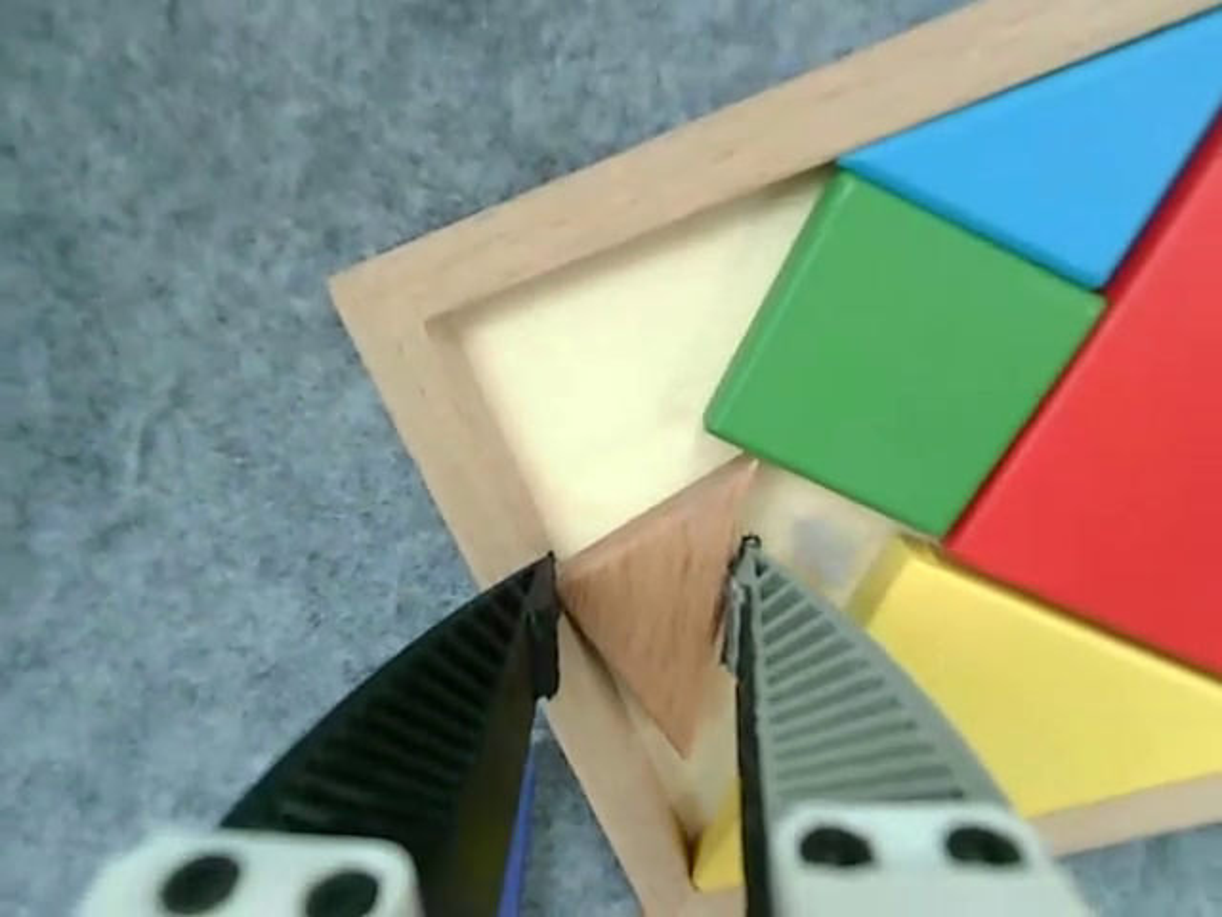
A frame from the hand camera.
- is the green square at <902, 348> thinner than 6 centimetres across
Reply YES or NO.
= YES
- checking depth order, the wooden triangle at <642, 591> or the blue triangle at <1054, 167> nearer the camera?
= blue triangle
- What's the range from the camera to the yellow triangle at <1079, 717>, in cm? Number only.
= 12.7
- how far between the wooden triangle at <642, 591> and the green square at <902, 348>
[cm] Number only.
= 4.8
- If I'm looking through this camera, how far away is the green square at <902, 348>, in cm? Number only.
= 10.7
